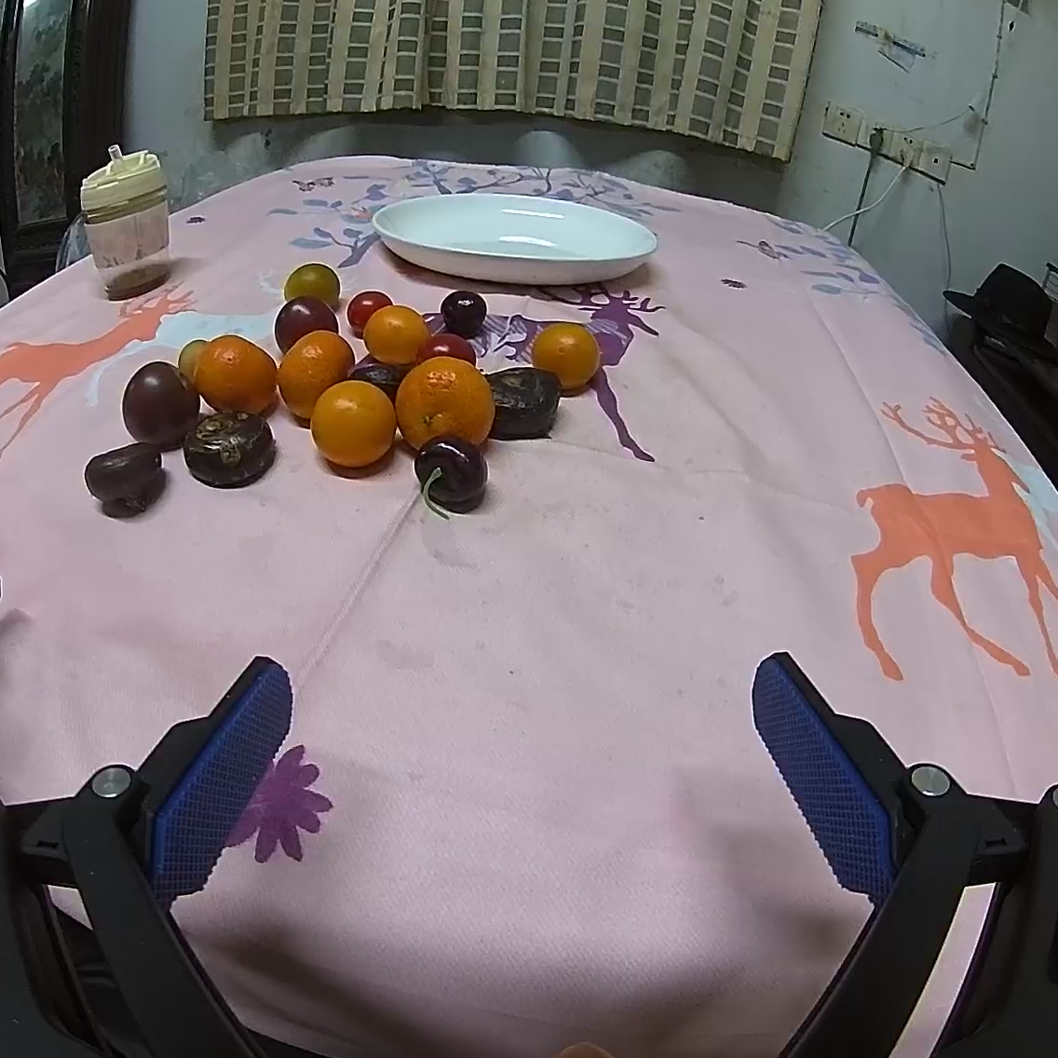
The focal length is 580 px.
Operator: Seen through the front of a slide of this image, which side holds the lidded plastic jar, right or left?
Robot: Left.
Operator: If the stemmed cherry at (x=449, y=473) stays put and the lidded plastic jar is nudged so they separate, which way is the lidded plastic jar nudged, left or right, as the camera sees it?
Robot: Left.
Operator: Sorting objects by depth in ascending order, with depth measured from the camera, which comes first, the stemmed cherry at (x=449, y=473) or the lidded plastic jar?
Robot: The stemmed cherry.
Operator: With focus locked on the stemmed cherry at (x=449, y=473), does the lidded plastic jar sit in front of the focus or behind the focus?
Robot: Behind the focus.
